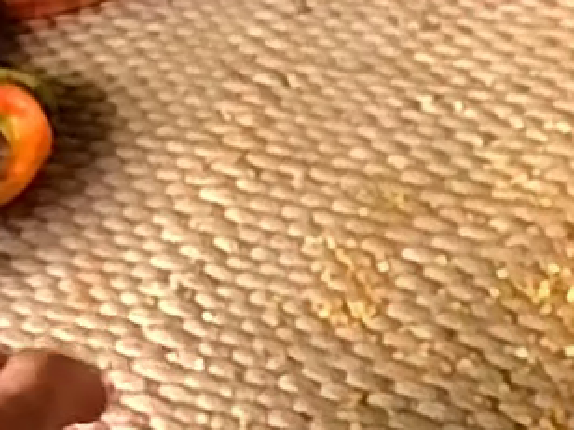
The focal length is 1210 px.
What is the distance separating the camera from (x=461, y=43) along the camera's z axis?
22.62 inches

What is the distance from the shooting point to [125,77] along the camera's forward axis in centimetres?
55.2

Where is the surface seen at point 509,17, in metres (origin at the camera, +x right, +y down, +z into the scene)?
(0.105, -0.093, 0.587)

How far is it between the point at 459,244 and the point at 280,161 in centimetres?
8.3

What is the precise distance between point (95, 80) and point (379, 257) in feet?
0.536

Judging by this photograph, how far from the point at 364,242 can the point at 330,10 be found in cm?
15.3

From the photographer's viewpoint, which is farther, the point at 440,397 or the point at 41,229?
the point at 41,229

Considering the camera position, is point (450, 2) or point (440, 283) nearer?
point (440, 283)

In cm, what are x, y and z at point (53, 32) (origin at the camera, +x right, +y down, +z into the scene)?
(-11.2, -8.8, 57.9)

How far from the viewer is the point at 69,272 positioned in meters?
0.470

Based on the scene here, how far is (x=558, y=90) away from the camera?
1.815 feet

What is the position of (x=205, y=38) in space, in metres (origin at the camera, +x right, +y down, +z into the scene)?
(-0.038, -0.083, 0.573)

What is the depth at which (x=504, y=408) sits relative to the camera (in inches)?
17.01

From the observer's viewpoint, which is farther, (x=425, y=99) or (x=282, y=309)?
(x=425, y=99)

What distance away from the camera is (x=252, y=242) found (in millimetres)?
478

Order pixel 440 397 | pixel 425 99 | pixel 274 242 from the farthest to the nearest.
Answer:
pixel 425 99 → pixel 274 242 → pixel 440 397

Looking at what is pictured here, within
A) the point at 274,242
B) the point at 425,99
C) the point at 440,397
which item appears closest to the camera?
the point at 440,397

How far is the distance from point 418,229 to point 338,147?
55 millimetres

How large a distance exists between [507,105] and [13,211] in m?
0.221

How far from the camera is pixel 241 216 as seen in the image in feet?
1.598

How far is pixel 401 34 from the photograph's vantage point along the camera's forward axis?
1.893ft

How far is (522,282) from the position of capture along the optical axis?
47.2 cm

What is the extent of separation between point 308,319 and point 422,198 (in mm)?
80
